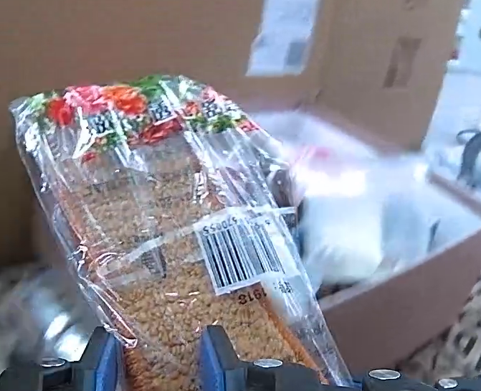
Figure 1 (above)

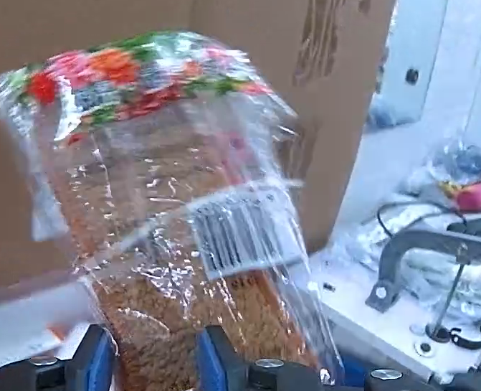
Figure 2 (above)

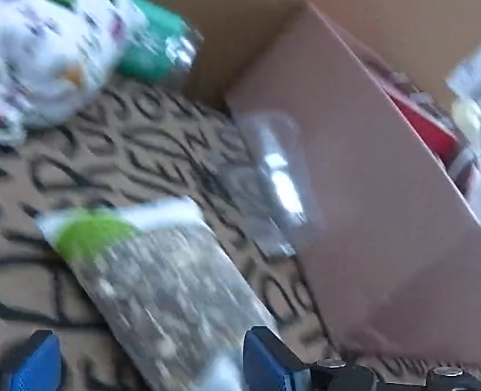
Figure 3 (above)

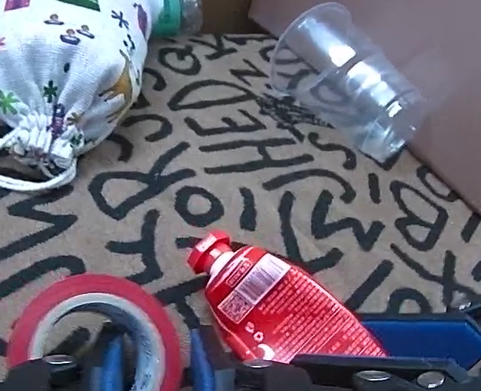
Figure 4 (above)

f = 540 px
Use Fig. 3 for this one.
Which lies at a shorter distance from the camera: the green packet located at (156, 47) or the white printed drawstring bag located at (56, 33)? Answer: white printed drawstring bag
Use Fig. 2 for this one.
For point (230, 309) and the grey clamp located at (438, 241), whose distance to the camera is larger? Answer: grey clamp located at (438, 241)
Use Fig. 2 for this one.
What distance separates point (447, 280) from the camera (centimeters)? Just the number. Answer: 56.9
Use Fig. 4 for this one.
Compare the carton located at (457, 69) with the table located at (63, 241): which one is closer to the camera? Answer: table
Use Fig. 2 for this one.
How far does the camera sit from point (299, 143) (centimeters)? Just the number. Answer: 53.0
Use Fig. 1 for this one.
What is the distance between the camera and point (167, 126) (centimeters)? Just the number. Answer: 18.4
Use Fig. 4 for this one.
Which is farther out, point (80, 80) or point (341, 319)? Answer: point (80, 80)
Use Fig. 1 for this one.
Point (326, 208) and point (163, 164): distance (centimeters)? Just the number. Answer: 19.7
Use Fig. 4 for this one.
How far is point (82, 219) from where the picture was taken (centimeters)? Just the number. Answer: 20.9
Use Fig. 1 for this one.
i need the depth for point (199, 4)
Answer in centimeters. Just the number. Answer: 44.6
